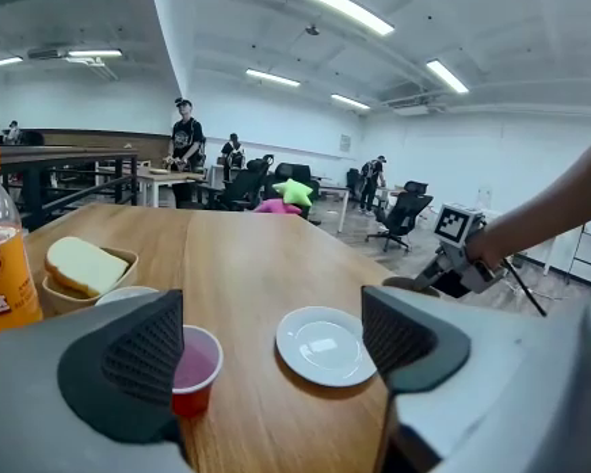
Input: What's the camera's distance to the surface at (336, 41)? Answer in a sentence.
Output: Judging by eye, the surface at (336, 41) is 2.81 m from the camera.
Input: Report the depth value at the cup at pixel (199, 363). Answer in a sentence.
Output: Along the camera's viewing axis, the cup at pixel (199, 363) is 0.19 m out.
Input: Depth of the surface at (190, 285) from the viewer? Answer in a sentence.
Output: The range from the camera to the surface at (190, 285) is 0.38 m.
